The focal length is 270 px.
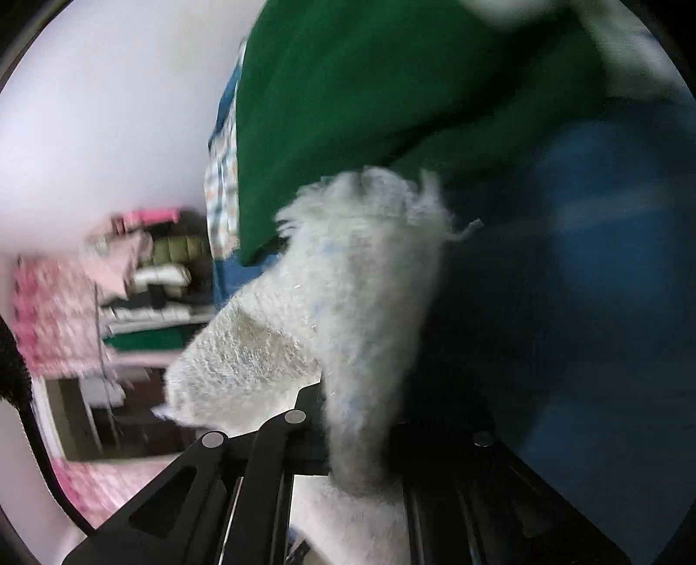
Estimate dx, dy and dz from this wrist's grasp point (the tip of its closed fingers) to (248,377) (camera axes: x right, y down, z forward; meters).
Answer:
(-0.052, 0.006, 0.001)

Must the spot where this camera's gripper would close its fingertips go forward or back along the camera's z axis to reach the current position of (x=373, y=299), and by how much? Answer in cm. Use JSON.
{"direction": "back", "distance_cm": 4.9}

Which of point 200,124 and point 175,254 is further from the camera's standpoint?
point 175,254

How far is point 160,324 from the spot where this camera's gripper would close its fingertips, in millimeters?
1599

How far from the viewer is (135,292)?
1241 mm

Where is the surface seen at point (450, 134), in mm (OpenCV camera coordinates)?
(46, -71, 96)

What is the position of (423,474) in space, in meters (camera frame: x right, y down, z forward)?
(0.020, 0.045, 0.056)

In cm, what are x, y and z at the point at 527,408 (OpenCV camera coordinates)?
(7.5, 4.6, 8.6)

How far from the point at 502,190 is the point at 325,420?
0.352 feet

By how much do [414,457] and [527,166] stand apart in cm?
11.0

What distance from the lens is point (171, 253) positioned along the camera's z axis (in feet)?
4.38

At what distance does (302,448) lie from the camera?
0.07 m

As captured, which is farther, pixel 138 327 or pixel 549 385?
pixel 138 327

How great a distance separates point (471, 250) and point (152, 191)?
5.682ft

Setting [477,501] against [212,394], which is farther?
[212,394]

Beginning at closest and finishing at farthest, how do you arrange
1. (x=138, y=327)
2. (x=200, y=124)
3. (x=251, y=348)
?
(x=251, y=348), (x=200, y=124), (x=138, y=327)

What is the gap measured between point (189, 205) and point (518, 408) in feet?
6.21

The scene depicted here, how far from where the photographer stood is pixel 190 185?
4.204ft

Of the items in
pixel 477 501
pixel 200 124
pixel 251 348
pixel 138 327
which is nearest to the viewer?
pixel 477 501

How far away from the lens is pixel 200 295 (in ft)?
4.84

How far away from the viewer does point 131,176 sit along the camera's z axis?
1.00m

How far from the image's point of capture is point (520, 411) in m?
0.09

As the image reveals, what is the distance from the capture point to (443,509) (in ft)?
0.14

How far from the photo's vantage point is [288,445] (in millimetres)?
66

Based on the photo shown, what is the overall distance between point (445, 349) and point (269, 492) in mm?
95

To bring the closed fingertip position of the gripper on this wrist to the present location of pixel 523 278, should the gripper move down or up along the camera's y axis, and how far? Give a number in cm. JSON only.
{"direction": "up", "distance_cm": 4.3}

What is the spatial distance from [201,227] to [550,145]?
2.00 meters
